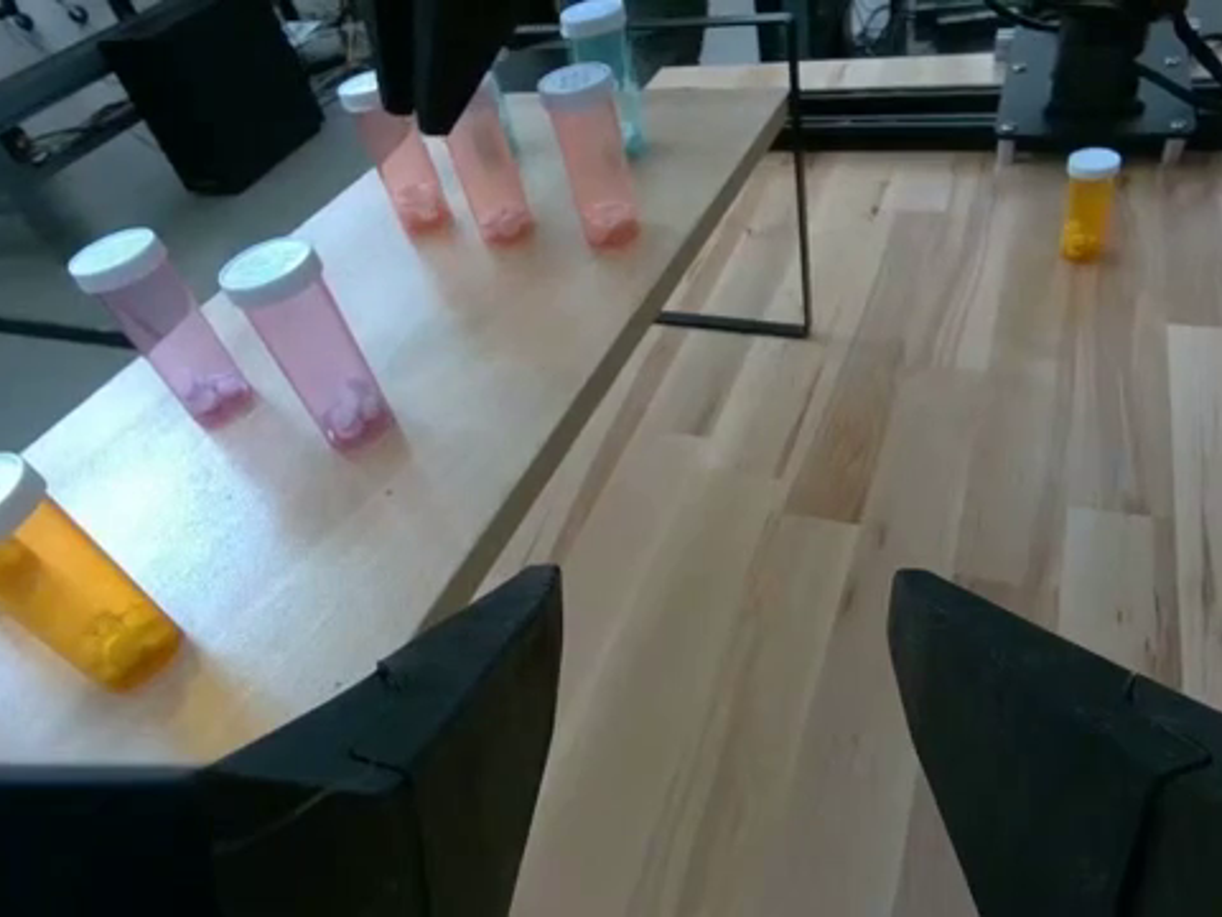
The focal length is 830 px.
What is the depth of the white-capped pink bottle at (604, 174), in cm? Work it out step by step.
Physical size ≈ 6.8 cm
Opposite edges: (570, 67), (626, 240)
Size in pixels = sqrt((626 - 570)^2 + (240 - 67)^2) = 182 px
Distance = focal length * physical size / size in pixels = 830 * 6.8 / 182 = 31.0 cm
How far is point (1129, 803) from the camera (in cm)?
6.2
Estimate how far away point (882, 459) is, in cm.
41.3
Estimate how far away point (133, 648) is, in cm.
20.5
